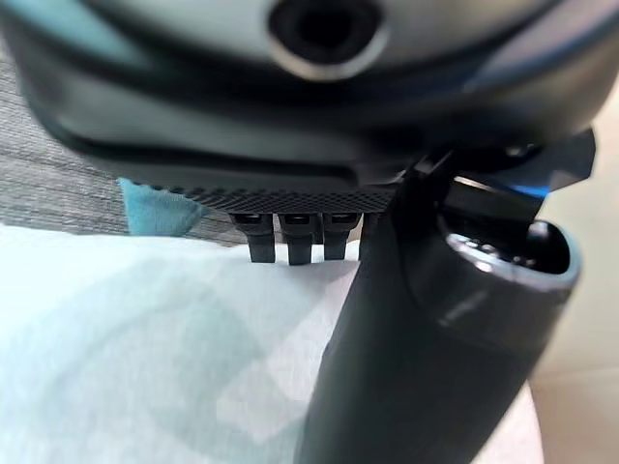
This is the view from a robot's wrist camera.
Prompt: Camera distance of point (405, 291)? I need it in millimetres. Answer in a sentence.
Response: Point (405, 291) has a depth from the camera of 62 millimetres.

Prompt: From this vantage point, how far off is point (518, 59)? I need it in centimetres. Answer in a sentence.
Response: From the viewpoint of this photo, point (518, 59) is 4.6 centimetres away.

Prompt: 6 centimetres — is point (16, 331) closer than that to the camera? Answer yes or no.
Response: No.

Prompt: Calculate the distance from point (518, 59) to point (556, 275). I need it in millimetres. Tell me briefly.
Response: Straight-line distance, point (518, 59) to point (556, 275): 38 millimetres.

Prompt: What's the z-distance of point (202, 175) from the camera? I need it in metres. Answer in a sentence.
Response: Point (202, 175) has a depth from the camera of 0.066 metres.

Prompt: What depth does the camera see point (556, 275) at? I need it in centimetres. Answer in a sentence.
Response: The camera sees point (556, 275) at a depth of 5.4 centimetres.

